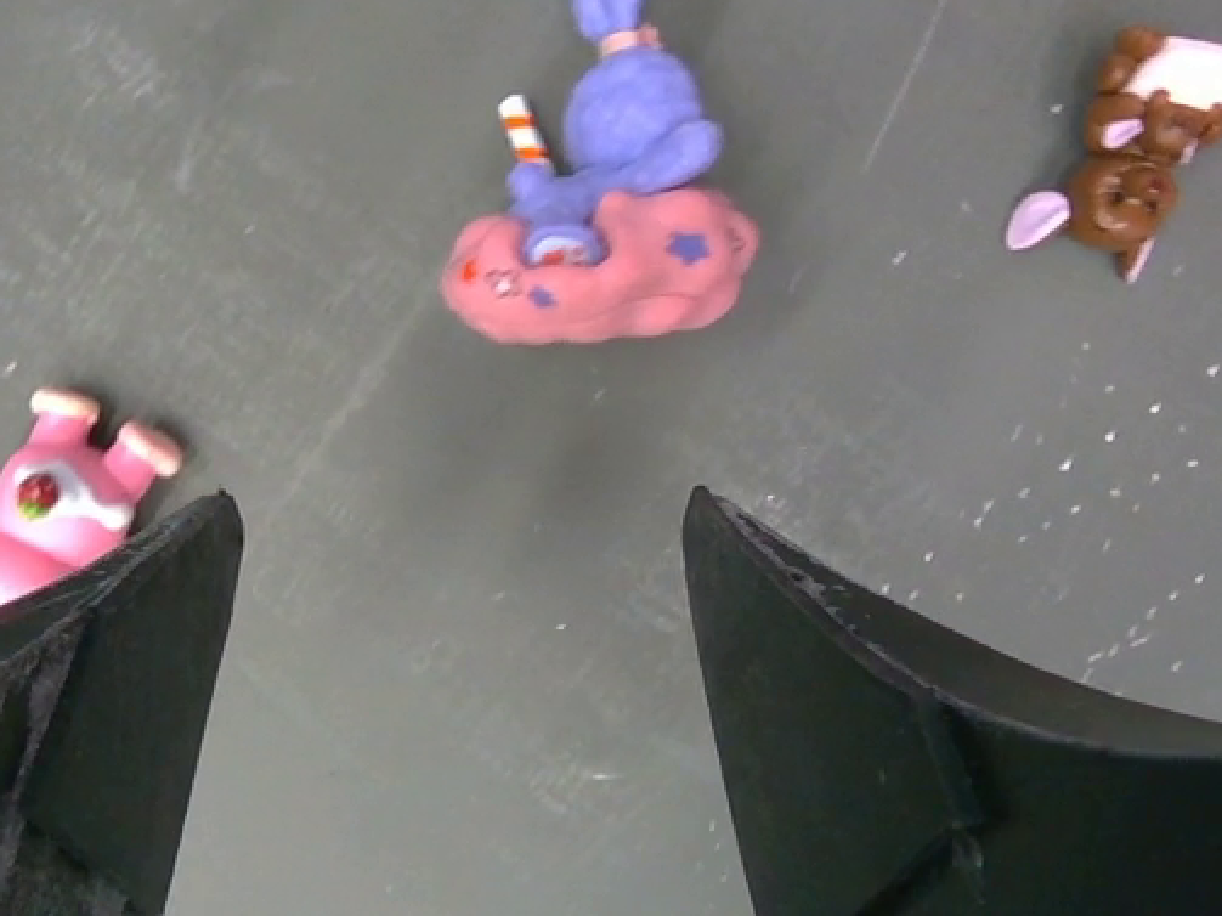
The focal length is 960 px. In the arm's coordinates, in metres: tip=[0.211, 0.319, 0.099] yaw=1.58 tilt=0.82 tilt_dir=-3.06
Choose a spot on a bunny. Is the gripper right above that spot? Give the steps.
Bunny: pixel (640, 134)
Spot straight below the gripper: (494, 446)
Error right in the picture ~ 0.031 m
Error up in the picture ~ 0.067 m
Picture right, in the arm's axes = (cos(yaw), sin(yaw)) = (cos(1.58), sin(1.58)) = (-0.009, 1.000)
Picture up, in the arm's axes = (-sin(yaw), cos(yaw)) = (-1.000, -0.009)
Move = error right * picture right + error up * picture up = 0.031 * (-0.009, 1.000) + 0.067 * (-1.000, -0.009) = (-0.067, 0.030) m
Goal = tip + move = (0.211, 0.319) + (-0.067, 0.030) = (0.144, 0.349) m
Distance to move = sqrt((-0.067)**2 + 0.030**2) = 0.073 m
Lined up (within 0.02 m)? 0.073 >= 0.02, so no
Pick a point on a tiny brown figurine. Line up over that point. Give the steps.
Tiny brown figurine: pixel (1169, 91)
Spot straight below the gripper: (494, 446)
Error right in the picture ~ 0.138 m
Error up in the picture ~ 0.078 m
Picture right, in the arm's axes = (cos(yaw), sin(yaw)) = (cos(1.58), sin(1.58)) = (-0.009, 1.000)
Picture up, in the arm's axes = (-sin(yaw), cos(yaw)) = (-1.000, -0.009)
Move = error right * picture right + error up * picture up = 0.138 * (-0.009, 1.000) + 0.078 * (-1.000, -0.009) = (-0.079, 0.137) m
Goal = tip + move = (0.211, 0.319) + (-0.079, 0.137) = (0.132, 0.456) m
Distance to move = sqrt((-0.079)**2 + 0.137**2) = 0.158 m
Already lined up (within 0.02 m)? 0.158 >= 0.02, so no
